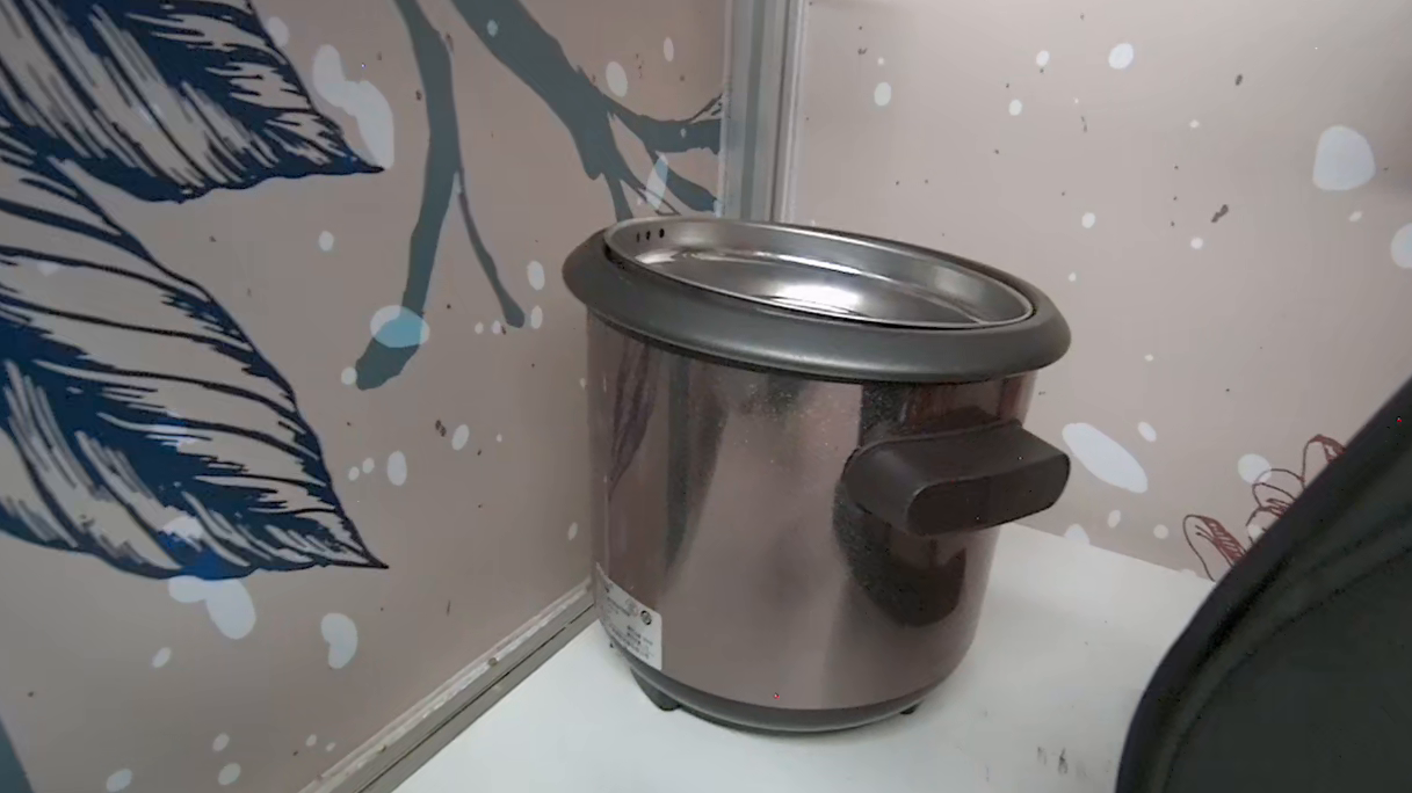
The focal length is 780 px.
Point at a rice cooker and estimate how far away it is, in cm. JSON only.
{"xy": [762, 508], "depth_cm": 27.2}
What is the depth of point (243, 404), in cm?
28.9
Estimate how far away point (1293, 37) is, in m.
0.43
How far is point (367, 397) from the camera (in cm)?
33.7
